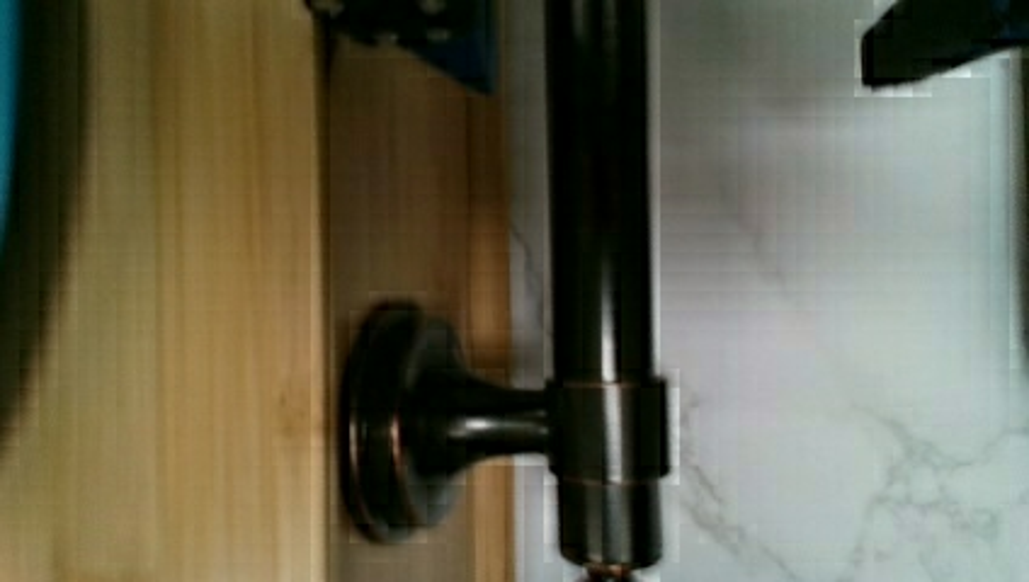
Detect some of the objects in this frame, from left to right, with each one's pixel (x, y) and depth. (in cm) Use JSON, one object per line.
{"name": "teal round object", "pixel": [8, 88], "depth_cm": 10.6}
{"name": "dark bronze towel bar", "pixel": [413, 418], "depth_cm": 14.3}

